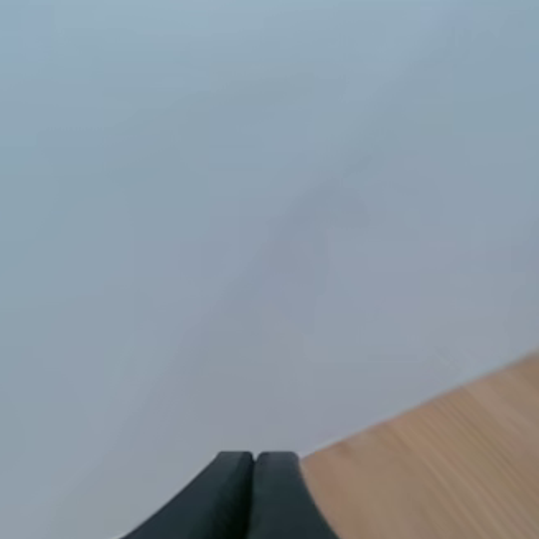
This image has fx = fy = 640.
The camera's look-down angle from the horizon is 32 deg.
